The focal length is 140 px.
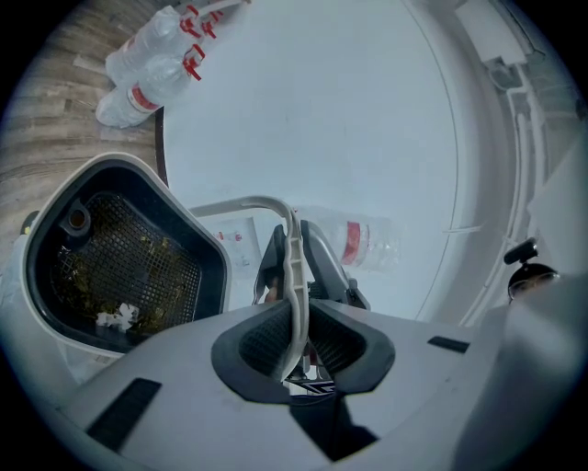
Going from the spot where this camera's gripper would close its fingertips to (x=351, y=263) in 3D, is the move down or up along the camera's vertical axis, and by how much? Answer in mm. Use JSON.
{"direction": "down", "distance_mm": 71}

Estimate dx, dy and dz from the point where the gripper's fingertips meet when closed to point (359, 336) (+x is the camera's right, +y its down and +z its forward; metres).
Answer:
(0.025, -0.002, -0.052)

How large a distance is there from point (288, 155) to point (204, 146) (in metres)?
0.48

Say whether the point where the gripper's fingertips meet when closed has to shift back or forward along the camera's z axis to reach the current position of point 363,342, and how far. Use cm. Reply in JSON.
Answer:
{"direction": "back", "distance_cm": 5.6}

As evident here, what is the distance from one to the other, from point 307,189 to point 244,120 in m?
0.50

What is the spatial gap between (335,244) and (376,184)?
46.8cm

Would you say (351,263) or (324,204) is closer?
(351,263)

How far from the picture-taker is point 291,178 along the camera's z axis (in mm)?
692

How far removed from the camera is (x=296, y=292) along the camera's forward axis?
103mm

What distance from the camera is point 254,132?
23.87 inches

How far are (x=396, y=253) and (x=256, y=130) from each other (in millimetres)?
924

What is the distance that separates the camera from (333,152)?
645 millimetres

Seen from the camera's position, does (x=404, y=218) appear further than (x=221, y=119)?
Yes

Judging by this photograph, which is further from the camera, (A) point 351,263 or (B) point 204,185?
(B) point 204,185

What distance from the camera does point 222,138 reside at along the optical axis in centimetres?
60.7

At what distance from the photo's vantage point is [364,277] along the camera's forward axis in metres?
0.89

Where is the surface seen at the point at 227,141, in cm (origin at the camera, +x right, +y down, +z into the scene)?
(-35.7, -50.0, 61.4)

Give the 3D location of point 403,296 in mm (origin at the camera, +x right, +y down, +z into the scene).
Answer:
(998, 564, 1013)

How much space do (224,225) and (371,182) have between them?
77.7 centimetres

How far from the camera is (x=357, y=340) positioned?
5.7 centimetres

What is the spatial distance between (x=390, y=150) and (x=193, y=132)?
113.7cm

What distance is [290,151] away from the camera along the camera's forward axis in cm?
64.5

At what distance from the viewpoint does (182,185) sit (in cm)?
68.1

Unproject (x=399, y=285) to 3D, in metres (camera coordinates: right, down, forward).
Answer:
(0.874, 0.423, 0.960)

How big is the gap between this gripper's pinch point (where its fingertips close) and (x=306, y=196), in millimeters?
670
